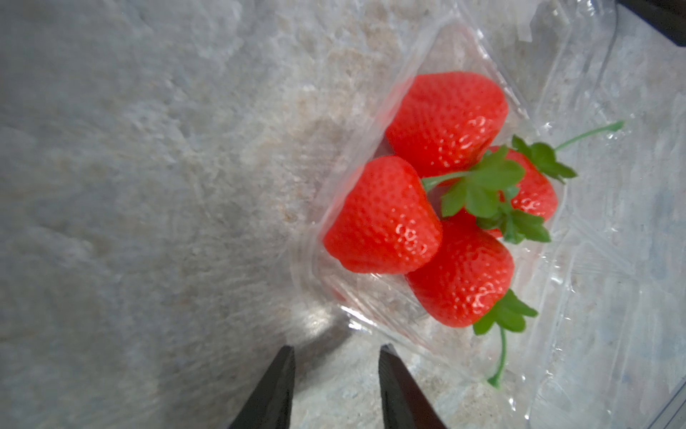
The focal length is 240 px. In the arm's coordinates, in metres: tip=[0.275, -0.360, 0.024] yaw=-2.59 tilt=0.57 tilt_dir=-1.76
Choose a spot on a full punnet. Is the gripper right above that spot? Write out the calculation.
Full punnet: at (374, 308)
Going straight down, the gripper lands at: (329, 342)
Gap right in the picture ≈ 0.023 m
Gap up in the picture ≈ 0.011 m
Picture right, in the arm's axes = (cos(yaw), sin(yaw)) = (cos(-2.59), sin(-2.59)) = (-0.852, -0.524)
Picture up, in the arm's axes = (-sin(yaw), cos(yaw)) = (0.524, -0.852)
Move = gap right × picture right + gap up × picture up = 0.023 × (-0.852, -0.524) + 0.011 × (0.524, -0.852) = (-0.014, -0.021) m
Target = tip + move = (0.275, -0.360) + (-0.014, -0.021) = (0.261, -0.381) m
Length of the move = √((-0.014)² + (-0.021)²) = 0.025 m
Lined up (within 0.02 m)? 0.025 ≥ 0.02, so no
